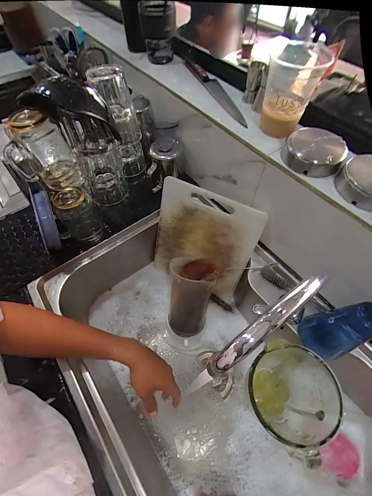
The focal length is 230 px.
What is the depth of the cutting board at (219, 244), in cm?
59.7
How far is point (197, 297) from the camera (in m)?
0.557
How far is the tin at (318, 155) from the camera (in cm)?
41.2
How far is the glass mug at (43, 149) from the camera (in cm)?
45.2
